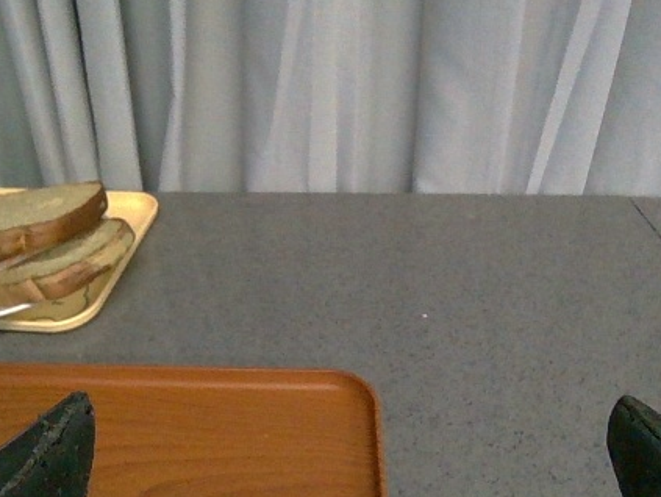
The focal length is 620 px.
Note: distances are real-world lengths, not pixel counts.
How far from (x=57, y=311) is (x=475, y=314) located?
33.8cm

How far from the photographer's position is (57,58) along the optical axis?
0.606 meters

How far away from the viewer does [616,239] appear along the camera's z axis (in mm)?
610

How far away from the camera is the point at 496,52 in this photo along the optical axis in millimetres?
579

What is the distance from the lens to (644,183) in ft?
2.194

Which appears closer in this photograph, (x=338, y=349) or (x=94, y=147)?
(x=338, y=349)

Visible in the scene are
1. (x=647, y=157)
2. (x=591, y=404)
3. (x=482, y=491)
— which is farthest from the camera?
(x=647, y=157)

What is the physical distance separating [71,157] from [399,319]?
1.331ft

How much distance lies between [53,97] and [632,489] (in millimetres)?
664

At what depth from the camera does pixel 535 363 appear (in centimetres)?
45.9

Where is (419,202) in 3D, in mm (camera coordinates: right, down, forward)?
(95, -49, 675)

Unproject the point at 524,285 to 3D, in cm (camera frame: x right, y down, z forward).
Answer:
(16.7, 3.2, 54.5)

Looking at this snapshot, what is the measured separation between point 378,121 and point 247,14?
17.3 cm

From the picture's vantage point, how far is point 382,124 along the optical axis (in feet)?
2.195

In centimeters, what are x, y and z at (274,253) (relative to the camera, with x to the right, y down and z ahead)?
(-5.3, 0.5, 58.3)

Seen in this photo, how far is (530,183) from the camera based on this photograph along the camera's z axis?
674 mm

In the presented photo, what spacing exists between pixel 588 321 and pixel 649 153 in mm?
240

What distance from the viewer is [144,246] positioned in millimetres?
590

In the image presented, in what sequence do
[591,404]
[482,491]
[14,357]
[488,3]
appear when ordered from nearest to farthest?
[482,491], [591,404], [14,357], [488,3]

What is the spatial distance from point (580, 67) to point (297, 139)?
277 millimetres

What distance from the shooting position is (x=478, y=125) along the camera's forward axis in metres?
0.628

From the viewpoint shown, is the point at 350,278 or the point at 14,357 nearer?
the point at 14,357

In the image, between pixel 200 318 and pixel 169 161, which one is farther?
pixel 169 161
